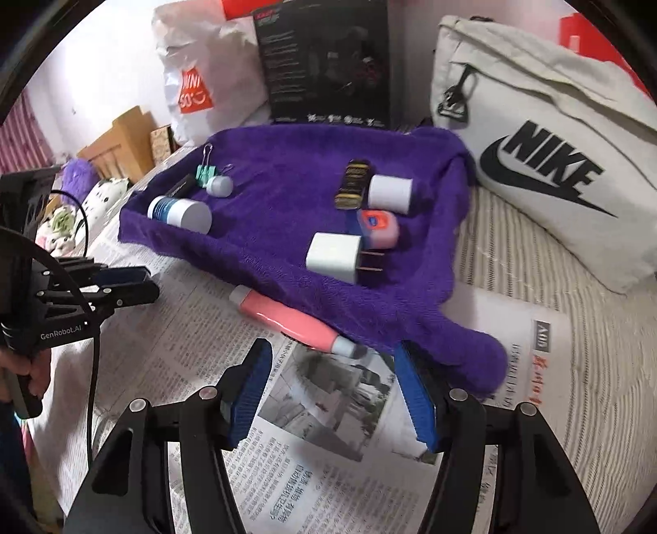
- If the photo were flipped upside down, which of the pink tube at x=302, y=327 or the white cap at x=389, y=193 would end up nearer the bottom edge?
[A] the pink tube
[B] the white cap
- [B] the white cap
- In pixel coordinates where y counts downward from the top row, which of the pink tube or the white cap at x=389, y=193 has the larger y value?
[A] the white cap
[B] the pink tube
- [B] the pink tube
